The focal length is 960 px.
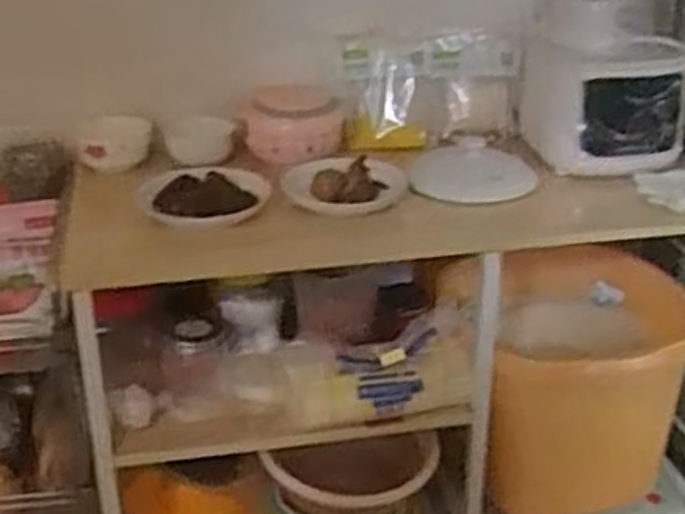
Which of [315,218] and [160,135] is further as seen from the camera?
[160,135]

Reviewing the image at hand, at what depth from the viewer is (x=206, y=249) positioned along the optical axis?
1168mm

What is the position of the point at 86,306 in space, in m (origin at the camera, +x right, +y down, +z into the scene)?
(-0.299, 0.058, 1.117)

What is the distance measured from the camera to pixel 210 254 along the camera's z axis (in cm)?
114.8

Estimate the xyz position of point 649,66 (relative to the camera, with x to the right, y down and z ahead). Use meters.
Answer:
(0.408, -0.253, 1.285)

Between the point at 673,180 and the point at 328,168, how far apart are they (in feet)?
1.53

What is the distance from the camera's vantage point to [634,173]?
130.5 cm

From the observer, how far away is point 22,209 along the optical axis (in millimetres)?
1351

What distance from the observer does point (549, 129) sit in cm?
145.6

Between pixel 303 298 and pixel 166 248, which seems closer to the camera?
pixel 166 248

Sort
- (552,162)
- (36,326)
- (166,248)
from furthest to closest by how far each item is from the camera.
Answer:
(552,162)
(36,326)
(166,248)

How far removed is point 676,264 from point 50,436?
97.8cm

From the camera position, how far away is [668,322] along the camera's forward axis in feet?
4.92

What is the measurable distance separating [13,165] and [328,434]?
60.5 centimetres

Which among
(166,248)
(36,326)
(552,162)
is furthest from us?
(552,162)

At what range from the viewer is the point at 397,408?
1.26 m

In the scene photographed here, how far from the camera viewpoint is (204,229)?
1.20 meters

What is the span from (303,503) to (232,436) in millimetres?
136

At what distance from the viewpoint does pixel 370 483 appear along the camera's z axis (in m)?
1.26

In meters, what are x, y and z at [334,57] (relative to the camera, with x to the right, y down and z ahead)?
(-0.012, -0.300, 1.441)

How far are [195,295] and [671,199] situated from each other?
2.136ft

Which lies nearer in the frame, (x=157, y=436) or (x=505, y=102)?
(x=157, y=436)

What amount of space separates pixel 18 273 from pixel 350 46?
1.909 ft
